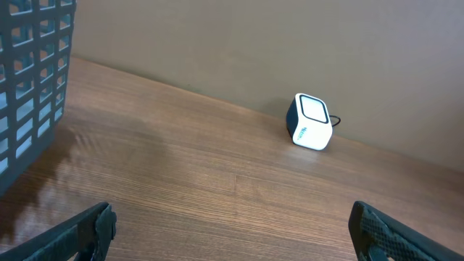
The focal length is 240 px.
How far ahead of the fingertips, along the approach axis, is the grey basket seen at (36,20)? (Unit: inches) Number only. 6.1
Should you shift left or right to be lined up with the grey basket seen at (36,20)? left
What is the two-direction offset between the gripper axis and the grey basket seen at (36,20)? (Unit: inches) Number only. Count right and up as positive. -6.7, 2.7
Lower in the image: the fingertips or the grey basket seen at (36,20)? the fingertips
